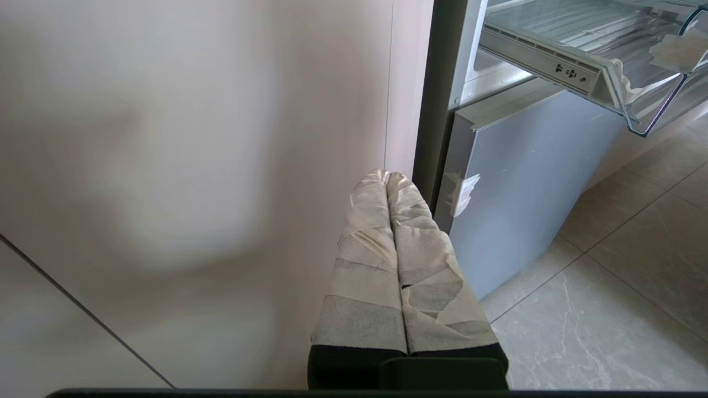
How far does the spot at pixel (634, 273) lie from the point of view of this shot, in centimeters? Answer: 128 centimeters.
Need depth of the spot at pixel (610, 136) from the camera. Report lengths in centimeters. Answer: 92 centimeters.
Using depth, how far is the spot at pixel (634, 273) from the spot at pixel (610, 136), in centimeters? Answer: 64 centimeters.
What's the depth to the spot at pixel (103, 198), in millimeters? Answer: 365 millimeters.
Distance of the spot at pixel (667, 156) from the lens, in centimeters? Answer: 166 centimeters.
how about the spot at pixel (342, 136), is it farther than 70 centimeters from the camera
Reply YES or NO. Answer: NO.
